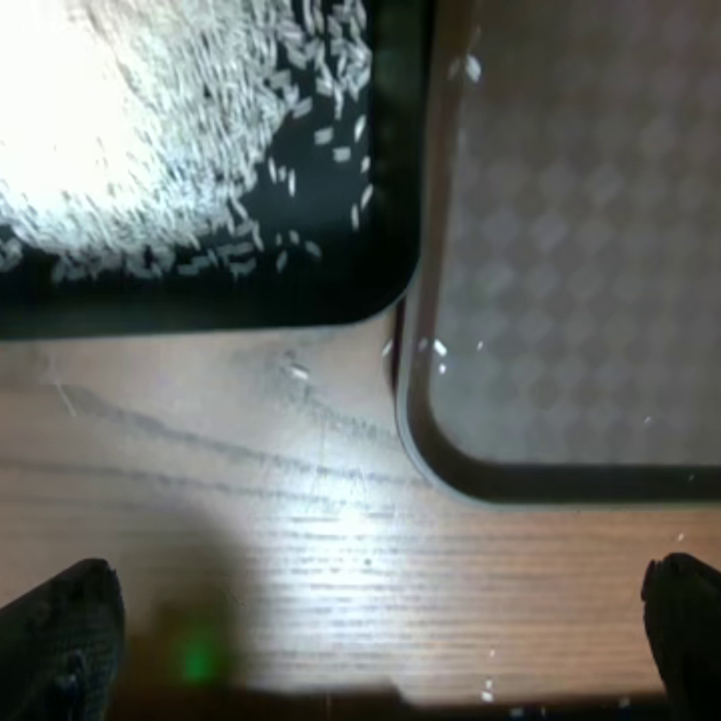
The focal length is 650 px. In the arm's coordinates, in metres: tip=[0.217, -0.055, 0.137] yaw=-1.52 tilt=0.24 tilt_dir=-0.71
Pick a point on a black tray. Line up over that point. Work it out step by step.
Black tray: pixel (331, 289)
Going straight down, the gripper lands at: (309, 340)
Error right in the picture ~ 0.007 m
Error up in the picture ~ 0.020 m
Picture right, in the arm's axes = (cos(yaw), sin(yaw)) = (cos(-1.52), sin(-1.52)) = (0.051, -0.999)
Picture up, in the arm's axes = (-sin(yaw), cos(yaw)) = (0.999, 0.051)
Move = error right * picture right + error up * picture up = 0.007 * (0.051, -0.999) + 0.020 * (0.999, 0.051) = (0.020, -0.006) m
Target = tip + move = (0.217, -0.055) + (0.020, -0.006) = (0.237, -0.061) m
Length of the move = sqrt(0.020**2 + (-0.006)**2) = 0.021 m
Lined up before the move (within 0.02 m)? 0.021 >= 0.02, so no
